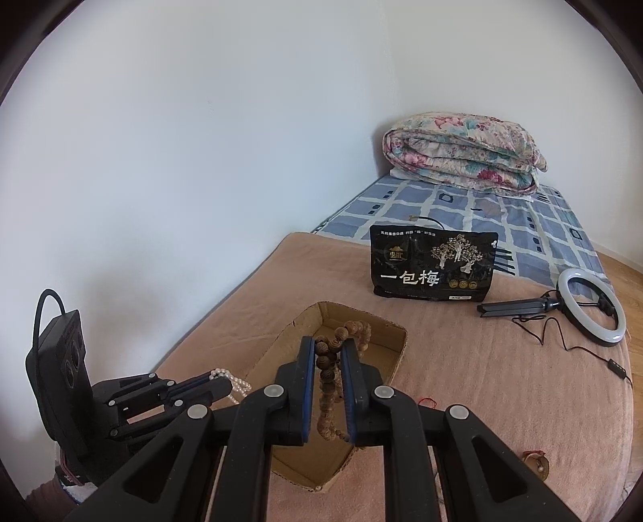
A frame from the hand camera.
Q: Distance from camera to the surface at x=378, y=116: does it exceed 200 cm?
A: no
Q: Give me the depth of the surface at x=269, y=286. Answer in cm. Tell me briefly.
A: The camera sees the surface at x=269, y=286 at a depth of 56.1 cm.
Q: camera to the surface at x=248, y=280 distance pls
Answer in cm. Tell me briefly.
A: From the viewpoint of this photo, the surface at x=248, y=280 is 59.0 cm away.
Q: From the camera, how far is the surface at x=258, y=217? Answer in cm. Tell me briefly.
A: From where the picture was taken, the surface at x=258, y=217 is about 59.2 cm away.
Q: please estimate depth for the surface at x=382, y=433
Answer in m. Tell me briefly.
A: The camera sees the surface at x=382, y=433 at a depth of 0.062 m.
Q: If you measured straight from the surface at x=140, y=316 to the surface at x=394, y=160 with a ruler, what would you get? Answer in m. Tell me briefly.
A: The distance of the surface at x=140, y=316 from the surface at x=394, y=160 is about 1.087 m.
